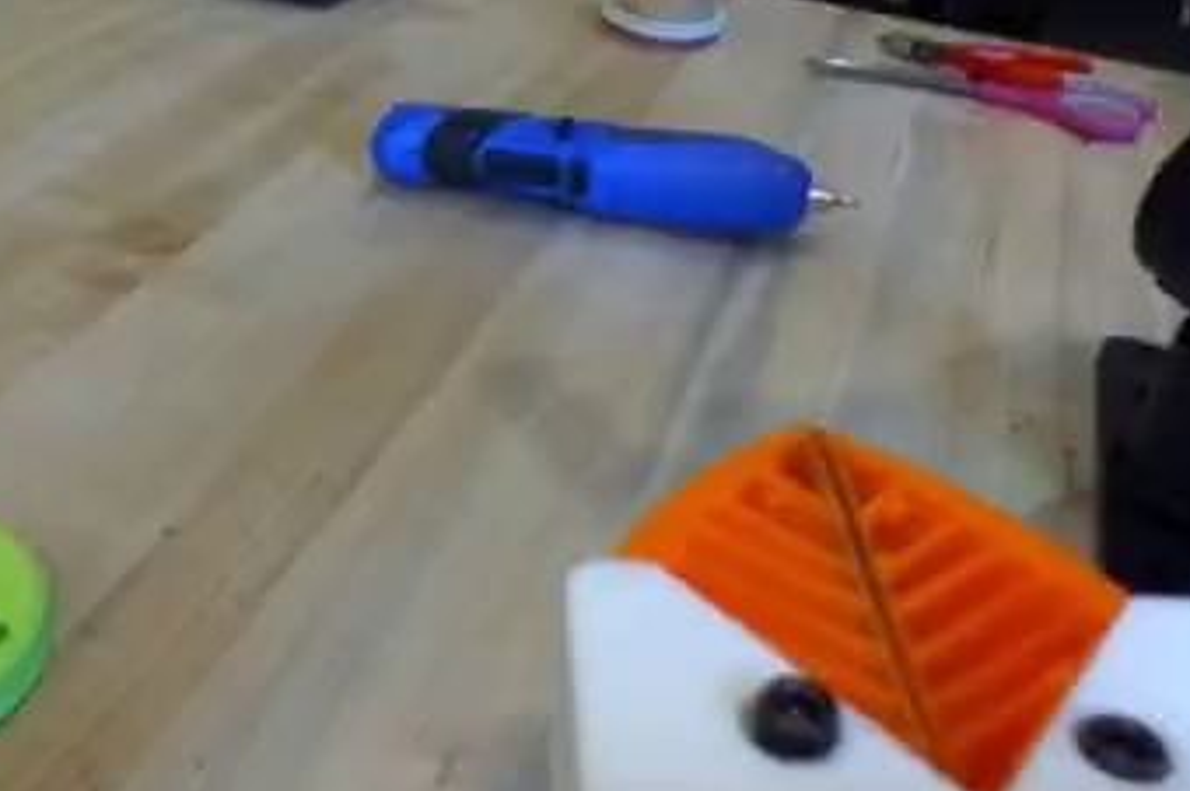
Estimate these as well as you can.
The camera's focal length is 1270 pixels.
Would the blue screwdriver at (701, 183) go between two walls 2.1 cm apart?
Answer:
No
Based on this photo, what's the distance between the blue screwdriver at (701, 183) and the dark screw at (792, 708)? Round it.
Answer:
Approximately 48 cm.
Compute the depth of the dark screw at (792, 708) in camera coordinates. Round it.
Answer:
11 cm or so.
